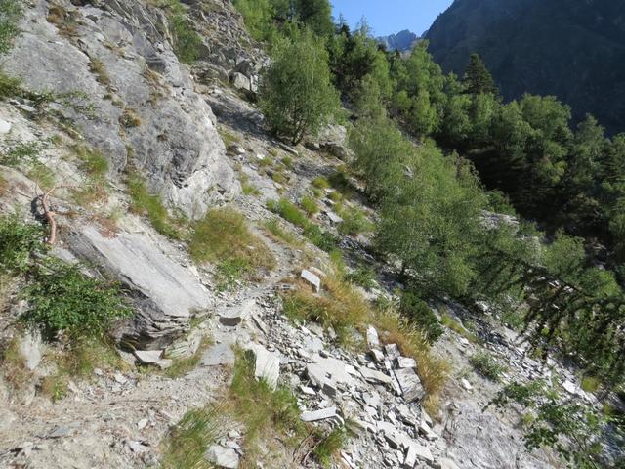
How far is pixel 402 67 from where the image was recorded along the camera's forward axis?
5625 centimetres

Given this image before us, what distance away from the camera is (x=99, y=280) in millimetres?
4707

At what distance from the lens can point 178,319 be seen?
511 cm

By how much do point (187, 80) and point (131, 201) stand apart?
386 inches

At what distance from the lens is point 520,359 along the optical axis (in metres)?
12.2

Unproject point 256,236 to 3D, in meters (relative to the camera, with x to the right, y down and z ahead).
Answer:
(-1.60, 0.07, 9.83)

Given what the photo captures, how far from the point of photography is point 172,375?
187 inches

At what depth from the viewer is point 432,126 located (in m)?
46.6

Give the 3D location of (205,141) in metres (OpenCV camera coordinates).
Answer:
(-3.56, -3.11, 11.52)

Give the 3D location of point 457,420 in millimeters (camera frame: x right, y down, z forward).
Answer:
(3060, 3926, 7301)

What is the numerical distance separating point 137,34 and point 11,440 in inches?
629

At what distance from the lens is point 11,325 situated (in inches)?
145

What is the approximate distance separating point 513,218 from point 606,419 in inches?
983

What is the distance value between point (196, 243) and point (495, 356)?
10.1 m

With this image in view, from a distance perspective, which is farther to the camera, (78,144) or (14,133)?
(78,144)

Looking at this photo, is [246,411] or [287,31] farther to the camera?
[287,31]

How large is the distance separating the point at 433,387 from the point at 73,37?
14383 millimetres

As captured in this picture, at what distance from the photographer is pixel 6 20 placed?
874 centimetres

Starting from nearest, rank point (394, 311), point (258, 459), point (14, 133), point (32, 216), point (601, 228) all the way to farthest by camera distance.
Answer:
point (258, 459), point (32, 216), point (14, 133), point (394, 311), point (601, 228)

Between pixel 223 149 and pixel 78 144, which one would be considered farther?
pixel 223 149

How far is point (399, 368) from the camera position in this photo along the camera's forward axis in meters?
7.50

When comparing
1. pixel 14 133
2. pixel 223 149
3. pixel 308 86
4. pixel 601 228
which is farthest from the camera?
pixel 601 228

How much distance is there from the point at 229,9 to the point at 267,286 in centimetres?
3588
